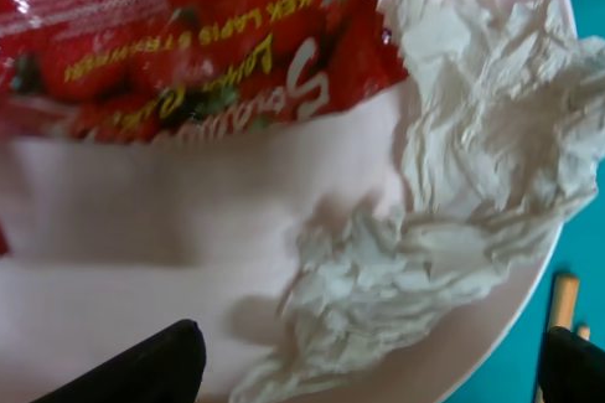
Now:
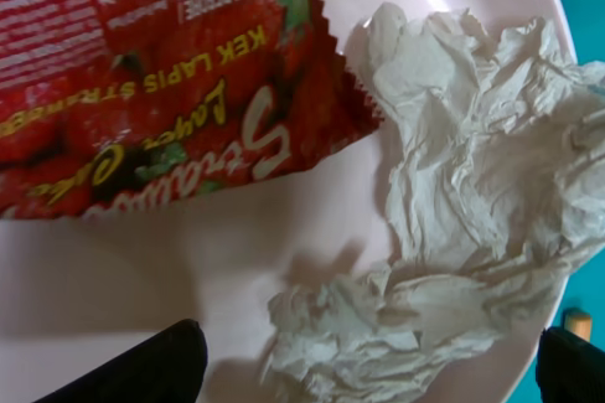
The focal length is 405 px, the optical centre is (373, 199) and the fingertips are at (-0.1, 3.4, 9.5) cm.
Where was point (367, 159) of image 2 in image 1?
[387, 119]
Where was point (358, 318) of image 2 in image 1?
[378, 249]
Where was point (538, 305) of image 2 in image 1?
[533, 252]
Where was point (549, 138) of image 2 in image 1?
[549, 103]
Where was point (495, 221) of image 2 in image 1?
[498, 177]
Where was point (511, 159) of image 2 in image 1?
[515, 122]
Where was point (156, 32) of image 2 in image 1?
out of view
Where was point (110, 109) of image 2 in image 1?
[169, 57]
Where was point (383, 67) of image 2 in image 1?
[409, 32]
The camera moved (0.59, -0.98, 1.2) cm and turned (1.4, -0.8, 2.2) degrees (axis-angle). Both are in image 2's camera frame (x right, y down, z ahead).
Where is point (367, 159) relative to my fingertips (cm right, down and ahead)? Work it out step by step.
In image 1: (387, 119)
Lens distortion: small
Without the rotation = (387, 119) rotated by (-1.4, 0.8, -2.2) degrees = (390, 129)
Shift in y = 129 - 159 = -30 px
Pixels from centre = 129 - 199 = -70 px
Depth = (focal length × move down - pixels from centre × move ahead) / shift = (405 × (-0.98) - (-70) × 1.2) / (-30) = (-396.9 - (-84)) / (-30) = -312.9 / (-30) = 10.4 cm
Right of the camera = (x - centre x) × depth / focal length = (367 - 373) × 10.4 / 405 = -0.2 cm
Down from the camera = (y - centre y) × depth / focal length = (159 - 199) × 10.4 / 405 = -1.0 cm
From the fingertips = (right, down, depth) - fingertips = (-0.2, -1.0, 10.4) - (-0.1, 3.4, 9.5) = (-0.1, -4.4, 0.9) cm
If I closed now, would that point be between the fingertips? no
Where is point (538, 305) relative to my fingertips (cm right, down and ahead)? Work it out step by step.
In image 1: (533, 252)
Lens distortion: small
Without the rotation = (533, 252) rotated by (-1.4, 0.8, -2.2) degrees = (542, 256)
Shift in y = 256 - 305 = -49 px
Pixels from centre = 256 - 199 = 57 px
Depth = (focal length × move down - pixels from centre × move ahead) / shift = (405 × (-0.98) - 57 × 1.2) / (-49) = (-396.9 - 68.4) / (-49) = -465.3 / (-49) = 9.5 cm
Right of the camera = (x - centre x) × depth / focal length = (538 - 373) × 9.5 / 405 = 3.9 cm
Down from the camera = (y - centre y) × depth / focal length = (305 - 199) × 9.5 / 405 = 2.5 cm
From the fingertips = (right, down, depth) - fingertips = (3.9, 2.5, 9.5) - (-0.1, 3.4, 9.5) = (4.0, -0.9, 0.0) cm
If I closed now, would that point be between the fingertips? maybe
